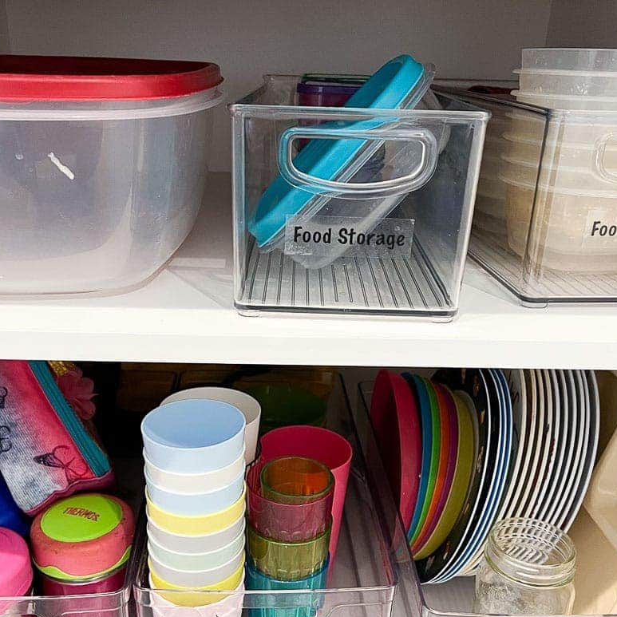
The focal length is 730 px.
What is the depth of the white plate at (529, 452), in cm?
75.0
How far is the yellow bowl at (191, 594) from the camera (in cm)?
65.2
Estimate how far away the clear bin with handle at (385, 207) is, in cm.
56.9
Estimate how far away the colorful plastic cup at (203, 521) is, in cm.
62.0
